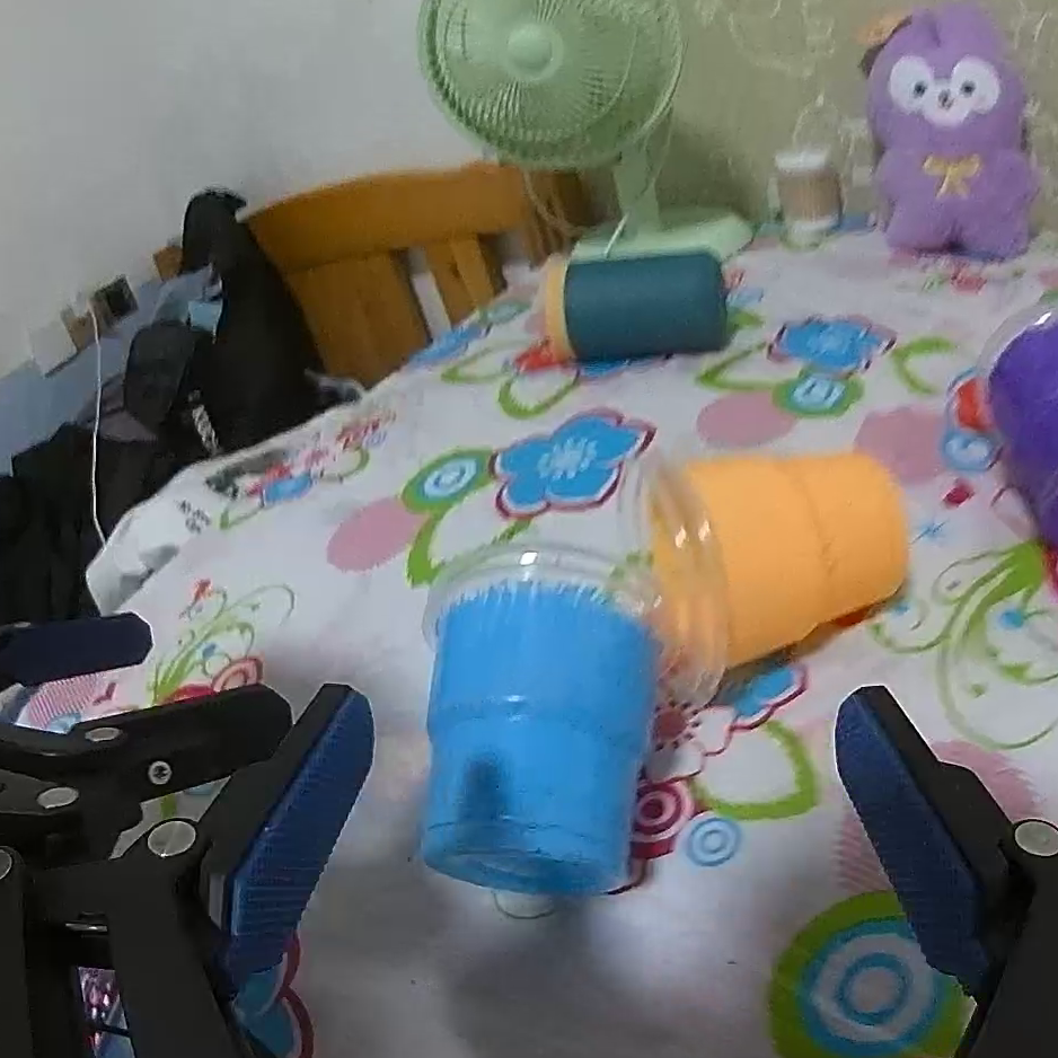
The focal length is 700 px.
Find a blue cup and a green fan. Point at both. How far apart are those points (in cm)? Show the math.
Blue cup: at (541, 703), depth ≈ 16.2 cm
Green fan: at (548, 20), depth ≈ 41.0 cm
Offset in the image plane ≈ 40.1 cm
Depth offset = 41.0 - 16.2 = 24.8 cm
Total distance = √(offset in the image plane² + depth offset²) = √(40.1² + 24.8²) = 47.1 cm
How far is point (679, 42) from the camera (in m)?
0.421
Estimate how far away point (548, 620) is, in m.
0.174
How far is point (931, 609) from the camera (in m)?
0.224
